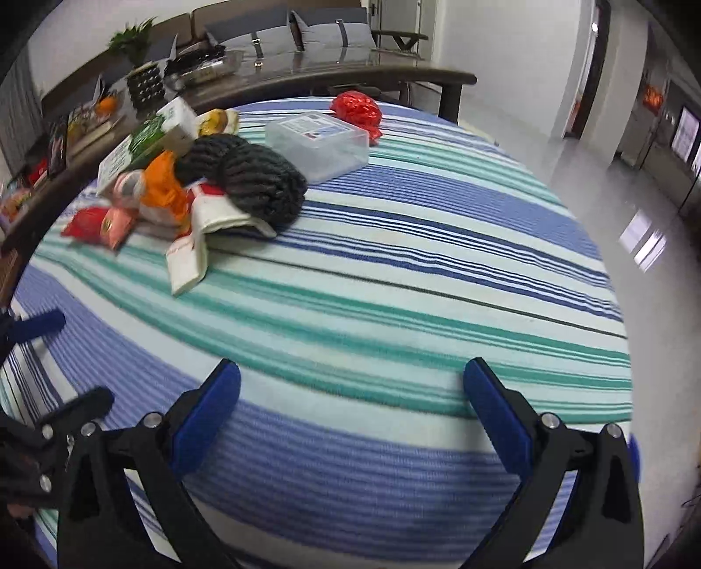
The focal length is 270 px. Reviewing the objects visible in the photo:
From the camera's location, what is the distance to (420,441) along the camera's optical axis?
0.315 feet

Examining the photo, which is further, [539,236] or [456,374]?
[539,236]

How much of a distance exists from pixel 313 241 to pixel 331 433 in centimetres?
10.8

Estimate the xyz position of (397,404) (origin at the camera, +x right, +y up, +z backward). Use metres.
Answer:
(0.020, -0.049, -0.106)

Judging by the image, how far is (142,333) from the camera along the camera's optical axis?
0.396ft

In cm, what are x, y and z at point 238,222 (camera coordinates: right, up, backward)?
(-6.1, 3.7, -13.7)

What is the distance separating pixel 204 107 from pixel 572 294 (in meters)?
0.561

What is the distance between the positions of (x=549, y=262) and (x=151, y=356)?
259 millimetres

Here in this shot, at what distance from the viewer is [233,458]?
0.089 metres

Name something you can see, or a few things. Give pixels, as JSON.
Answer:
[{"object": "clear box", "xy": [317, 142]}]

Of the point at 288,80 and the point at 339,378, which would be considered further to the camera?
the point at 288,80

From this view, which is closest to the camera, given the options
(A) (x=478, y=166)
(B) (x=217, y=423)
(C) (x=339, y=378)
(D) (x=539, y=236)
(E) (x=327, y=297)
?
(B) (x=217, y=423)

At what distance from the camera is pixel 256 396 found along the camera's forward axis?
0.107 m

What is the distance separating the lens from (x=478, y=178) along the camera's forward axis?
21.1 centimetres

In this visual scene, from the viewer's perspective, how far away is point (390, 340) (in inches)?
4.85

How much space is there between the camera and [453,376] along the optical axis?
0.112 meters

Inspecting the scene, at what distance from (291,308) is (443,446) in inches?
3.80

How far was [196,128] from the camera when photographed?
0.192m
